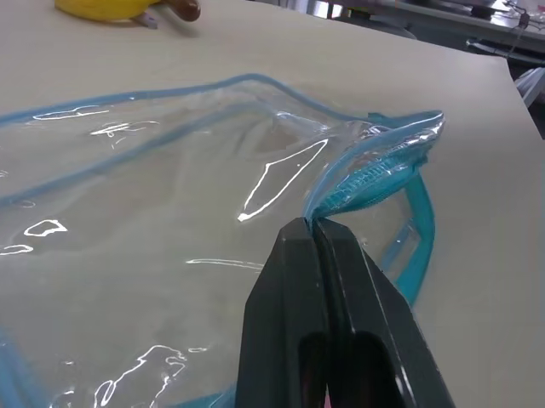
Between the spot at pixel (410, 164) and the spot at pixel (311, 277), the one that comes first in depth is the spot at pixel (311, 277).
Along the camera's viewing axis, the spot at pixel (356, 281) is 6.5 centimetres out.
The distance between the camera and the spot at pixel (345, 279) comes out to 6.6 centimetres.
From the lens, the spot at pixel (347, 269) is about 6.8 centimetres away.
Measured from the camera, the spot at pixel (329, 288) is 6.7 centimetres away.
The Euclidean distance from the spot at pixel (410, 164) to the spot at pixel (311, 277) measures 6.7 centimetres.
